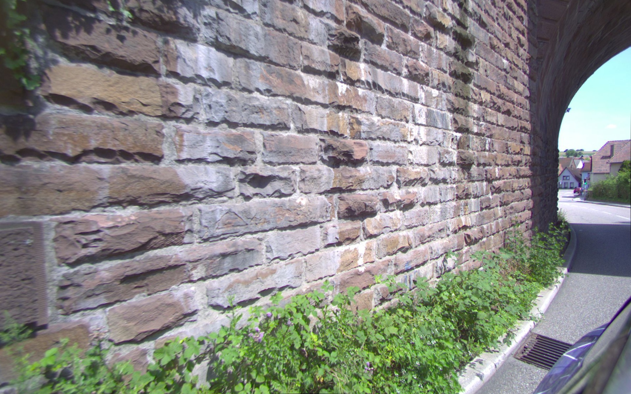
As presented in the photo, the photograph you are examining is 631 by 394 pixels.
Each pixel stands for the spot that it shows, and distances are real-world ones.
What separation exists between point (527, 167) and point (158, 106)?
6.59m

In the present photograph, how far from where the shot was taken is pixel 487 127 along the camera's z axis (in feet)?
15.0

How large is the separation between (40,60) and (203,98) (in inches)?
25.2

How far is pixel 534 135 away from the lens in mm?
6488

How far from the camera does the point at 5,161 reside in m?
1.21

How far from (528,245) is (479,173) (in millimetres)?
1993

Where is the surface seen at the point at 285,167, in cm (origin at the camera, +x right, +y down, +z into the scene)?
(-17, -16, 211)

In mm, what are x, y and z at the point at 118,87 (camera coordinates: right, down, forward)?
(-864, -456, 1459)

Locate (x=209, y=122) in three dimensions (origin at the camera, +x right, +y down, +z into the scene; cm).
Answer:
(-54, -36, 171)

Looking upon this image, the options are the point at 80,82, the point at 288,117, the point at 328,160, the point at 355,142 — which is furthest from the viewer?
the point at 355,142

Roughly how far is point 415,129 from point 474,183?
162 centimetres

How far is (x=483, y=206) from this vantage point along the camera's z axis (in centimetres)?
467

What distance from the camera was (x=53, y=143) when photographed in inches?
51.5

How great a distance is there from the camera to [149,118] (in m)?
1.57

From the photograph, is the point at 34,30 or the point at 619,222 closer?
the point at 34,30

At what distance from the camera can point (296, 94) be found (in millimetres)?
2155

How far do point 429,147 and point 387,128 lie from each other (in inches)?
32.3

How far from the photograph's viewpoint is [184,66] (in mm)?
1658

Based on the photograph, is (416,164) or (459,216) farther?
(459,216)

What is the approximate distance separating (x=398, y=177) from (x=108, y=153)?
93.5 inches

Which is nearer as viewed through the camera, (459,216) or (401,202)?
(401,202)

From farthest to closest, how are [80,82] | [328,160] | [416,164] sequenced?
[416,164], [328,160], [80,82]

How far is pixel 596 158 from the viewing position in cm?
6011
